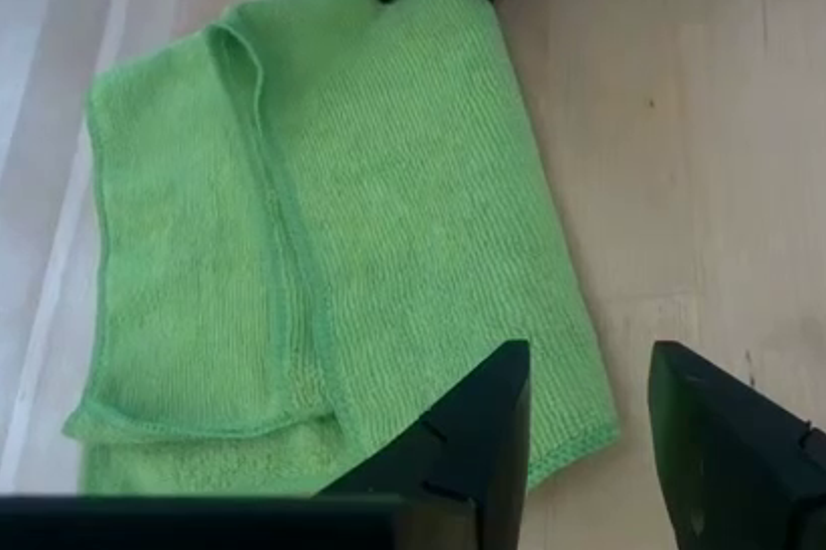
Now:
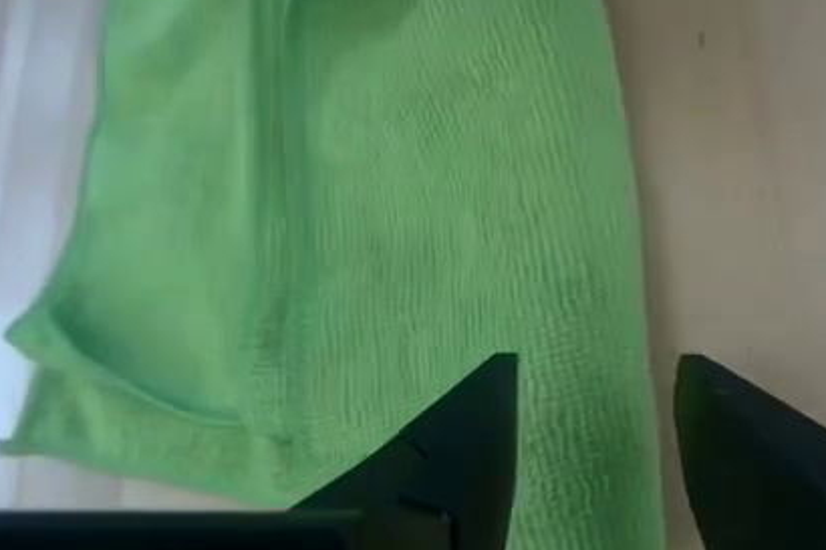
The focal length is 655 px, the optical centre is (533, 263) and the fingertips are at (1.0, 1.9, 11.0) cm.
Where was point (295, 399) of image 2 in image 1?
[331, 378]
